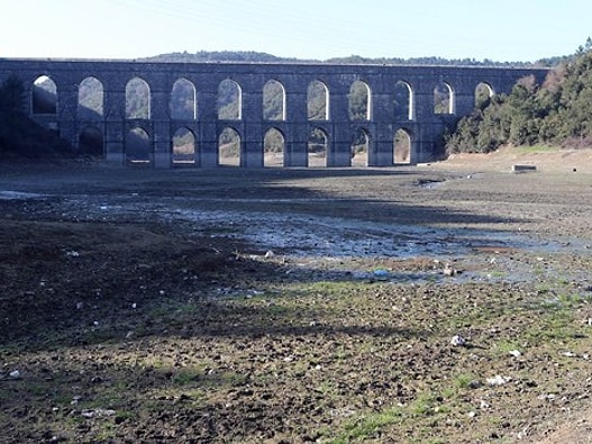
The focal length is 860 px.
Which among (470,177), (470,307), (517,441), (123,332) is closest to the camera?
(517,441)

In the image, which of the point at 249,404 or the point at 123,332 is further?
the point at 123,332

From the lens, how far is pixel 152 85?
261ft

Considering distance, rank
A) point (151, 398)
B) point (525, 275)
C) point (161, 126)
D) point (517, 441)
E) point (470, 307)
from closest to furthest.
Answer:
point (517, 441), point (151, 398), point (470, 307), point (525, 275), point (161, 126)

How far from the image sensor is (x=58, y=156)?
64764 mm

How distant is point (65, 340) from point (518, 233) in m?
13.2

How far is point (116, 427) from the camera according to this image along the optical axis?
19.3ft

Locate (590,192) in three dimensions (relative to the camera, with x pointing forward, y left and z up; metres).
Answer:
(33.47, -11.32, 1.12)

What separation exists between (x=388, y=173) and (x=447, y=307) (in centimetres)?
4640

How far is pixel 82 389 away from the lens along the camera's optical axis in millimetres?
6798

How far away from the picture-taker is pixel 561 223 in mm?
21893

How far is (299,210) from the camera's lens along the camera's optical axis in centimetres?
2553

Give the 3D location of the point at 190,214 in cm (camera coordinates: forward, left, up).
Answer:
(2383, 295, 22)

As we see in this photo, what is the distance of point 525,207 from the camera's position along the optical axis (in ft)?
88.6

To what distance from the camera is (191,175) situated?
53.2 metres

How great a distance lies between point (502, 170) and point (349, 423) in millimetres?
55672

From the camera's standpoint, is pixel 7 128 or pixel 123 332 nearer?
pixel 123 332

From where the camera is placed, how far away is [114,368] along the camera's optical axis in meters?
7.46

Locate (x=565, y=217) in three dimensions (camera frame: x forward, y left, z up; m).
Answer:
(23.45, -7.27, 0.12)

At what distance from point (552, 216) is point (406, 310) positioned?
14773 mm

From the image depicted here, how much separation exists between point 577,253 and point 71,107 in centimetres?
6706

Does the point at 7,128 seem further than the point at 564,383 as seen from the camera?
Yes

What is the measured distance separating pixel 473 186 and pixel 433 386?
33.2 m
